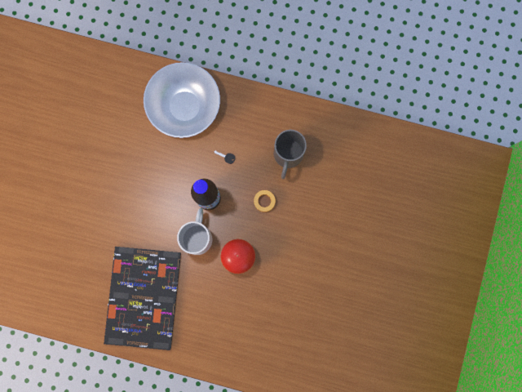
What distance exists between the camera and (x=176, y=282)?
1676 millimetres

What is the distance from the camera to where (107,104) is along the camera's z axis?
173.7 cm

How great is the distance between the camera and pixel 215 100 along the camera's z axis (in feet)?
5.563

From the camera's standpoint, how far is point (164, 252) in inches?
66.27

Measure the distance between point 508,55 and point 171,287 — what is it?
1668mm

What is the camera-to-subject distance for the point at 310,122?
1731 mm

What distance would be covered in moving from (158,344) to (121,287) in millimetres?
163

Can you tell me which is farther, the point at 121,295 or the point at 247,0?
the point at 247,0

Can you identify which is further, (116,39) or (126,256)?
(116,39)

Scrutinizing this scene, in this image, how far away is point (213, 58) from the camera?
2.625 m

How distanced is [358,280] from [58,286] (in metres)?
0.727

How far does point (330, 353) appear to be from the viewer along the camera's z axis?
167.1cm

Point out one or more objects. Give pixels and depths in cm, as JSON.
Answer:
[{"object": "mug", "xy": [195, 236], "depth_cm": 169.7}]

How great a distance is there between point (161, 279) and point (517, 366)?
2.679 feet

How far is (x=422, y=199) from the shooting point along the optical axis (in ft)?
5.612

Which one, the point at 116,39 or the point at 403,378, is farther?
the point at 116,39

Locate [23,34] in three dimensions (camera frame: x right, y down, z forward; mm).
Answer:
(-599, -406, 1756)

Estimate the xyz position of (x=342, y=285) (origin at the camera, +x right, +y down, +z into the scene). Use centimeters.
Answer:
(19.6, 21.6, 168.8)
